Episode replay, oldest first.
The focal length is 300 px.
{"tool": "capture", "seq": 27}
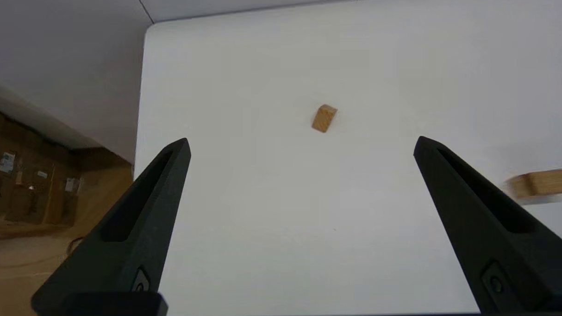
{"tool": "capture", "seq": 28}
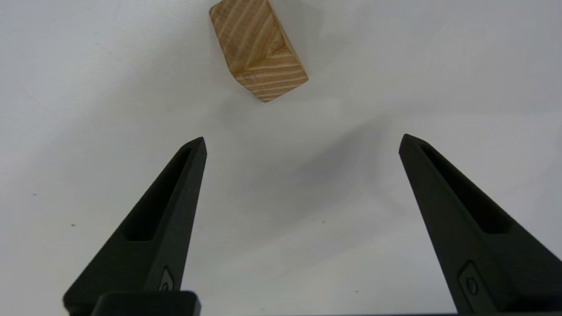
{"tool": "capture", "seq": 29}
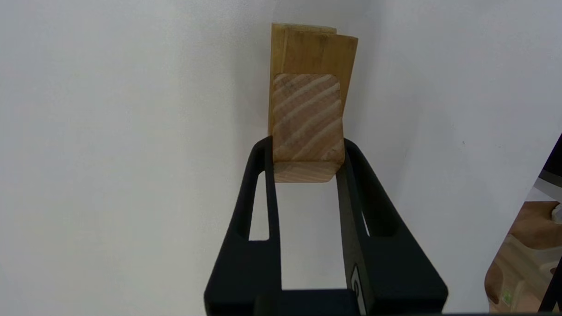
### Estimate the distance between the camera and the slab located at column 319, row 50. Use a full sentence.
The slab located at column 319, row 50 has a depth from the camera of 0.124 meters.

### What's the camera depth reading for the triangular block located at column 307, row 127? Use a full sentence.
Seen from the camera, the triangular block located at column 307, row 127 lies at a depth of 0.107 meters.

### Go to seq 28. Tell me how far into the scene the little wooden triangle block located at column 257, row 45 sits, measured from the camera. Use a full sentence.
The little wooden triangle block located at column 257, row 45 sits 0.115 meters from the camera.

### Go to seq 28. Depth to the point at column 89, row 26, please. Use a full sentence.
The point at column 89, row 26 appears at a camera distance of 0.131 meters.

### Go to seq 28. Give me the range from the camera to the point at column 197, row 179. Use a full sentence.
The point at column 197, row 179 is at a depth of 0.111 meters.

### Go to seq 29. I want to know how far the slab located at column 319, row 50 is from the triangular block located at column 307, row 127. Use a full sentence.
The actual distance between the slab located at column 319, row 50 and the triangular block located at column 307, row 127 is close to 0.038 meters.

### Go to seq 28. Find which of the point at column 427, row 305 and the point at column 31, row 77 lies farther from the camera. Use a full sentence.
Comparing how far the point at column 427, row 305 and the point at column 31, row 77 are from the camera, the farther is the point at column 427, row 305.

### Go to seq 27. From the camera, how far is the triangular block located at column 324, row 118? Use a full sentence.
The triangular block located at column 324, row 118 is at a depth of 0.475 meters.

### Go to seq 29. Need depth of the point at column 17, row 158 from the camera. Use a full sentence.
The camera sees the point at column 17, row 158 at a depth of 0.182 meters.

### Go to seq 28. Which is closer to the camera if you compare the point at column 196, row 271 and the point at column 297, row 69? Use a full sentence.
Out of the point at column 196, row 271 and the point at column 297, row 69, closest to the camera is the point at column 297, row 69.

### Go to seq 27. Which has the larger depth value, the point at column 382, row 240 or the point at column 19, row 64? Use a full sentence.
Out of the point at column 382, row 240 and the point at column 19, row 64, the one further from the camera is the point at column 19, row 64.

